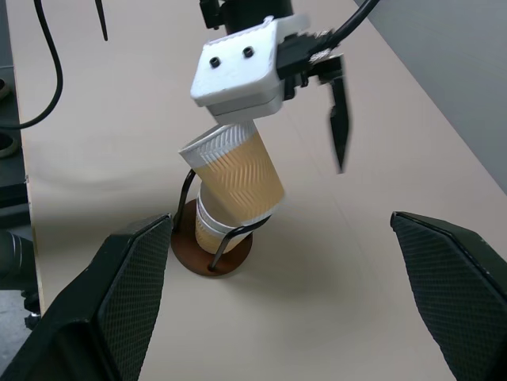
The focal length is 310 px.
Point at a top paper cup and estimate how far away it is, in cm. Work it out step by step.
Position in the image: (230, 158)
Edge pixels: (212, 192), (266, 151)
Size in the image = √((266 − 212)² + (192 − 151)²) = 68 px
Actual size ≈ 5.4 cm
Distance from the camera = focal length × actual size ÷ size in the image = 310 × 5.4 ÷ 68 = 24.6 cm
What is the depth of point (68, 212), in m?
0.375
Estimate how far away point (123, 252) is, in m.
0.071
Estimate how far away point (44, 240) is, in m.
0.355
